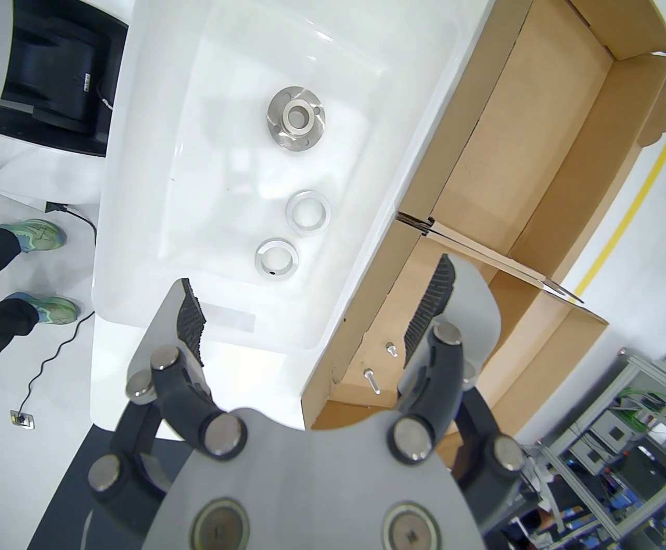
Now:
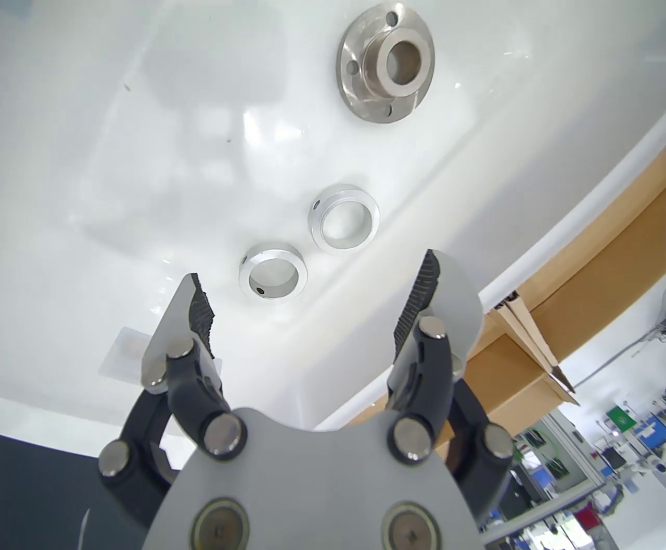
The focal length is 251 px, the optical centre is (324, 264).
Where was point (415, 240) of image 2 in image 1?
[368, 211]
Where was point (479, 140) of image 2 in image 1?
[379, 133]
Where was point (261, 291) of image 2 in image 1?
[273, 274]
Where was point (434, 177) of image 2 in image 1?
[359, 167]
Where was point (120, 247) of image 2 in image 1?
[188, 263]
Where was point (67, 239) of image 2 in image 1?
[160, 264]
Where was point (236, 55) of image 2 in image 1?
[219, 144]
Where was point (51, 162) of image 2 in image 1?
[145, 223]
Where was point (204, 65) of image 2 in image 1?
[205, 154]
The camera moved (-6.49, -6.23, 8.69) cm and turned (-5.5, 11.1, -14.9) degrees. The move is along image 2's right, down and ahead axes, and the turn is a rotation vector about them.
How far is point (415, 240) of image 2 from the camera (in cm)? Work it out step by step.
In image 1: (368, 211)
Lens distortion: small
With the camera's turn undone = (368, 211) rotated by (5.5, -11.1, 14.9) degrees = (335, 194)
Parallax in x = 335 − 415 = -80 px
Pixels from centre = 335 − 324 = 11 px
Depth = (focal length × move right − pixels from centre × move ahead) ÷ parallax = (251 × (-6.49) − 11 × 8.69) ÷ (-80) = (-1628.99 − 95.59) ÷ (-80) = -1724.58 ÷ (-80) = 21.6 cm
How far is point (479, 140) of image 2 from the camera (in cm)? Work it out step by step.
In image 1: (379, 133)
Lens distortion: too large to triangulate
Depth ≈ 17.3 cm
